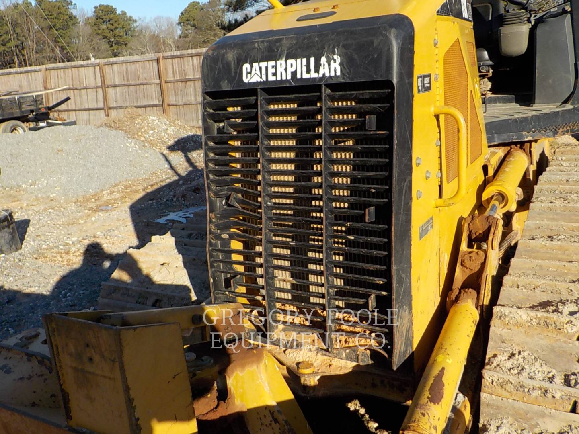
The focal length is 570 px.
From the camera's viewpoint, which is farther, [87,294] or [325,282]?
[87,294]

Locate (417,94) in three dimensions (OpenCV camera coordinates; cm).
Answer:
(60, -58, 267)

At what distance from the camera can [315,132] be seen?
285 centimetres

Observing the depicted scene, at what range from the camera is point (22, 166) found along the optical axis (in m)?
15.3

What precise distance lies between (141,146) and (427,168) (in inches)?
609

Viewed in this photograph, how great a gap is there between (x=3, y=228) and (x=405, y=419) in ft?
27.3

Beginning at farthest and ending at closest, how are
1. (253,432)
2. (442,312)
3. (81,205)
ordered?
(81,205), (442,312), (253,432)

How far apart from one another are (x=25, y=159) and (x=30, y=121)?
19.6ft

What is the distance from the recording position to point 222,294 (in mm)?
3314

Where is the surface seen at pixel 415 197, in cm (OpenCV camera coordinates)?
(61, -9, 273)

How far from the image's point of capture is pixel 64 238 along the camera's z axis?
31.9 ft

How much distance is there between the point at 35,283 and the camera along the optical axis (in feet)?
24.6

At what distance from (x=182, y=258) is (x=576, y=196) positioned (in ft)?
9.63

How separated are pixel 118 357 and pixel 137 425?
0.96ft

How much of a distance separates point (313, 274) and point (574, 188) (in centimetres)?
224

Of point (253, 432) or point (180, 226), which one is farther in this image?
point (180, 226)

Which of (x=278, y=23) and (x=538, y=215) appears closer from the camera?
(x=278, y=23)

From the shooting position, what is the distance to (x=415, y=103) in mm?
2666

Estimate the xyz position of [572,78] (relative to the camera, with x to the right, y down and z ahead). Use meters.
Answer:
(2.21, -1.08, 4.43)

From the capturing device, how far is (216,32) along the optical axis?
30.6m

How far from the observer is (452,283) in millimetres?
3193

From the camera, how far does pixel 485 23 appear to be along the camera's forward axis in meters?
5.13

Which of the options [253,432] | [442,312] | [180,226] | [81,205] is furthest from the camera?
[81,205]
